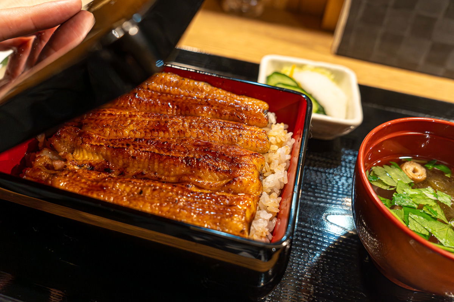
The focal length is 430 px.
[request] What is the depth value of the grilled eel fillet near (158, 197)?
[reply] Estimated at 23.0cm.
